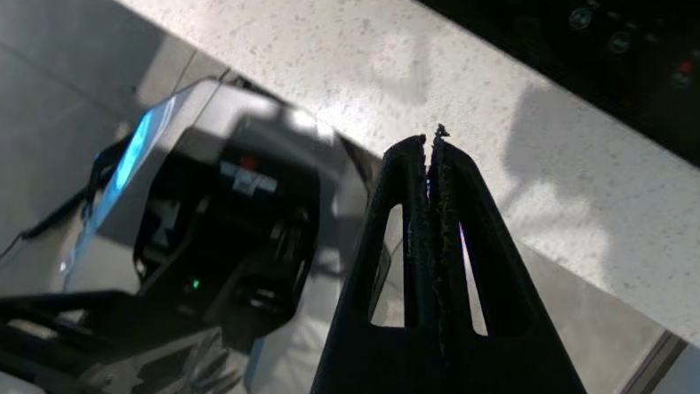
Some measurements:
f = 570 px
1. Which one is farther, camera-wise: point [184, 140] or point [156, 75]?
point [156, 75]
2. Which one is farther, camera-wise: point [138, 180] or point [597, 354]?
point [597, 354]
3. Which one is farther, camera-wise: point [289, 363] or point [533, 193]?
point [289, 363]
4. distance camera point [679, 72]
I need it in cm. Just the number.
36.3
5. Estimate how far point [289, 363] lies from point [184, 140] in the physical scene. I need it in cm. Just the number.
47.1
